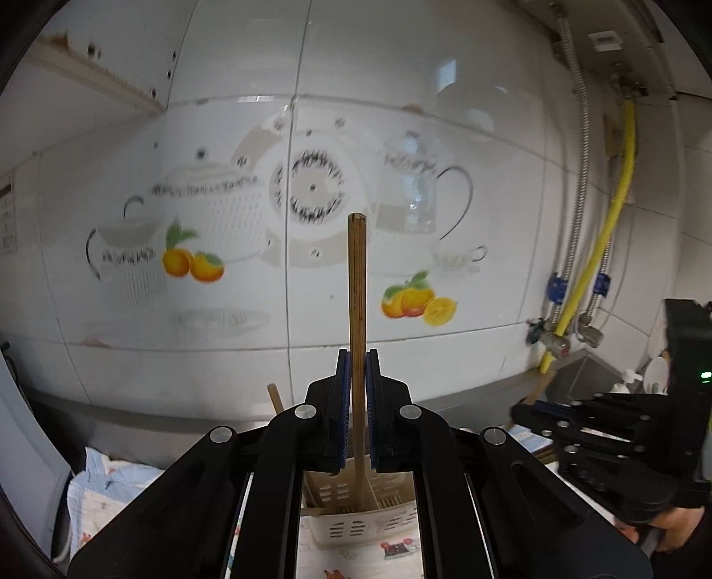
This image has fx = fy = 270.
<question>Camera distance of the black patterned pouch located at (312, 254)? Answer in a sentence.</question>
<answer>There isn't a black patterned pouch in this view.</answer>
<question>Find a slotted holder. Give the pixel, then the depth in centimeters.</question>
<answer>(352, 521), 18.9 centimetres</answer>
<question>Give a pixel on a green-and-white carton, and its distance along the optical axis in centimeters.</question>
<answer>I'd need a view that shows the green-and-white carton, and this one doesn't.</answer>
